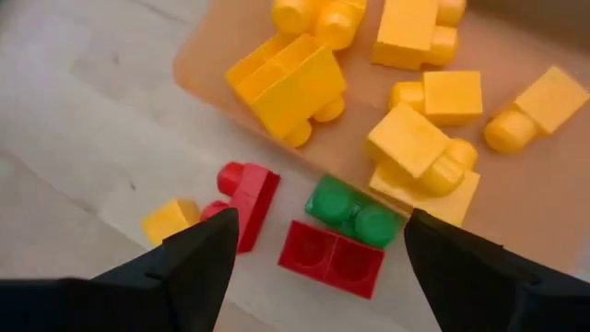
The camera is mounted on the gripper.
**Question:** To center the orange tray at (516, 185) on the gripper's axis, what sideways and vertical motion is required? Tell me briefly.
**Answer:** You'd move 157mm right and 36mm down.

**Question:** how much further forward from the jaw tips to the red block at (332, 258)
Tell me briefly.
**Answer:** 74mm forward.

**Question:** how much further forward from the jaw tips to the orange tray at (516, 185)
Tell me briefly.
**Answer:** 109mm forward.

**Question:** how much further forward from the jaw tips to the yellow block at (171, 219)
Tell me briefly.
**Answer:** 100mm forward.

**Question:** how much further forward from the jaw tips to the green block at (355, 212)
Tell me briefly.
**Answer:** 97mm forward.

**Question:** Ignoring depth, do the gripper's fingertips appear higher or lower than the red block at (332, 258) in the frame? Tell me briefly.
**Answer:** In the frame, the gripper's fingertips appear higher than the red block at (332, 258).

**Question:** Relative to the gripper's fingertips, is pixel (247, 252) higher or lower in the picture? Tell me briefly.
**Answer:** In the picture, pixel (247, 252) appears lower than the gripper's fingertips.

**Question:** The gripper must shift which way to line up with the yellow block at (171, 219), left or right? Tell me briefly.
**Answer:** Hmm, left.

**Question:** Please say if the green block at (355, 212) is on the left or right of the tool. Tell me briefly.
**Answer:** For the green block at (355, 212), it's right.

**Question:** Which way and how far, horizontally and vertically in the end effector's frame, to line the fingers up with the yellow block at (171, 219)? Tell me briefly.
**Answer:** It's 104mm left and 60mm down in the gripper's frame.

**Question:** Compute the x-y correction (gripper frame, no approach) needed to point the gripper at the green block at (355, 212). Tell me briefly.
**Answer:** It's 33mm right and 52mm down in the gripper's frame.

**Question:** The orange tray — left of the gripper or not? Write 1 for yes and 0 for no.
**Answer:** 0

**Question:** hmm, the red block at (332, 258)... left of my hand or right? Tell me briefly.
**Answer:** I'd say right.

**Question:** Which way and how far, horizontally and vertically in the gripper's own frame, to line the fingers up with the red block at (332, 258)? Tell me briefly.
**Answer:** It's 15mm right and 75mm down.

